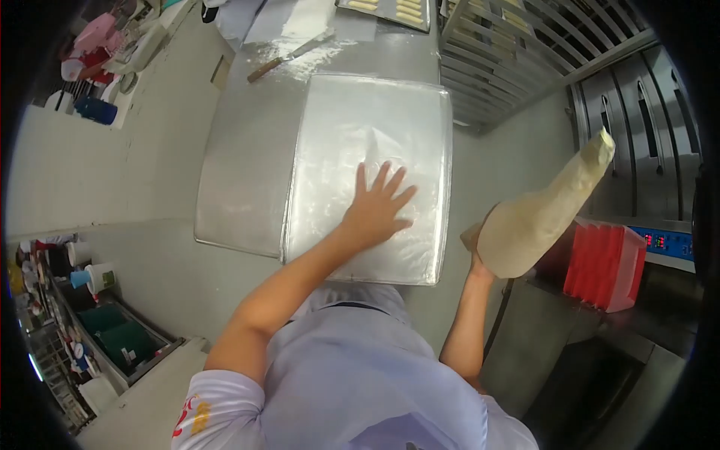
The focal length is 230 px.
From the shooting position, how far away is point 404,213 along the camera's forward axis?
0.467 metres

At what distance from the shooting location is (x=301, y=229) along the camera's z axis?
0.456 m

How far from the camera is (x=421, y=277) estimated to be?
18.69 inches

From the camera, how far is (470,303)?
39.4 cm

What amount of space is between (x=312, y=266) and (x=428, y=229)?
0.831 ft

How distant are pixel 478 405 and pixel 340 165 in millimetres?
474

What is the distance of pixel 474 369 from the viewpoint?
1.120 feet

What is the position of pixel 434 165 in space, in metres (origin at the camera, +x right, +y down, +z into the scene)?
(0.162, -0.135, 0.466)

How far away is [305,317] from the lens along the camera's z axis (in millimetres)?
403

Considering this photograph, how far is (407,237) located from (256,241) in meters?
0.425

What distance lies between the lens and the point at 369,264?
1.574 ft

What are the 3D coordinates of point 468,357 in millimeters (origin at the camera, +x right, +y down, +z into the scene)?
(209, 247, 354)

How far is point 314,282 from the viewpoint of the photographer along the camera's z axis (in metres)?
0.369

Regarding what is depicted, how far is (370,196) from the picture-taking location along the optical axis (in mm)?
434

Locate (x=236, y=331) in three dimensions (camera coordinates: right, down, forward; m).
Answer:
(-0.169, 0.143, 0.263)

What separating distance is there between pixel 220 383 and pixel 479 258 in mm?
448
